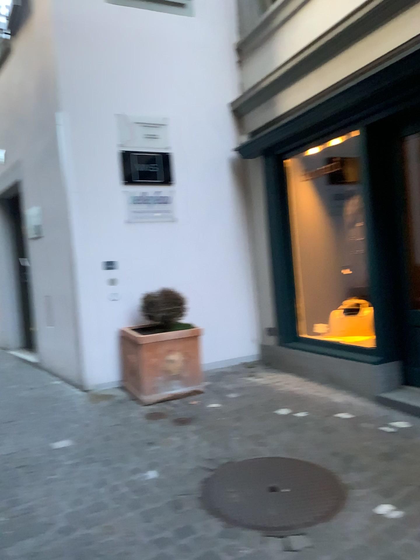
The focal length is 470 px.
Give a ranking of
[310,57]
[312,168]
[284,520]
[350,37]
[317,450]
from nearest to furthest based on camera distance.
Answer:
[284,520] → [317,450] → [350,37] → [310,57] → [312,168]

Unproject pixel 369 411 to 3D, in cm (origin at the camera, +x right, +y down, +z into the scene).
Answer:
(111, 95, 322)

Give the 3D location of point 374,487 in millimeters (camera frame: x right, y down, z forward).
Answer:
(803, 1041, 2271)

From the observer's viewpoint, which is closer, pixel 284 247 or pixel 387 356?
pixel 387 356

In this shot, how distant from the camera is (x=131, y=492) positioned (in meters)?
2.40

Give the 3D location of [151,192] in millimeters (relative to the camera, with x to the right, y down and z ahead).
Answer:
(-560, -784, 4500)

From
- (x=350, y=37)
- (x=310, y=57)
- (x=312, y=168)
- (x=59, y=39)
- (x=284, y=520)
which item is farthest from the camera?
(x=312, y=168)

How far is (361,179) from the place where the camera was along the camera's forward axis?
11.6ft

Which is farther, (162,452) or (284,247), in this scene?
(284,247)

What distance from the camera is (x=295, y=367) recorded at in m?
4.22

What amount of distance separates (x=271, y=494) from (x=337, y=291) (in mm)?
2200

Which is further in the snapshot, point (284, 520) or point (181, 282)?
point (181, 282)

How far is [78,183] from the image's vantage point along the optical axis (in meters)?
4.20

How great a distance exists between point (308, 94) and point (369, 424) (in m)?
2.61

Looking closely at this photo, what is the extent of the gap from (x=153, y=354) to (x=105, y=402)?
21.9 inches

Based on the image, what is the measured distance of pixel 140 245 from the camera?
4.40 metres

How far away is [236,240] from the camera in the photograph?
4738 mm

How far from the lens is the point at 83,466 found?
2717 mm

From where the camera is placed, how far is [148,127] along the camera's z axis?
442 centimetres

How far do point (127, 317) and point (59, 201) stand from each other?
1.20 metres

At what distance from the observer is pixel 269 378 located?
4191 mm

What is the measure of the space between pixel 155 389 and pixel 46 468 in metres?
1.25

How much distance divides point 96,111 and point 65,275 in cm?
152
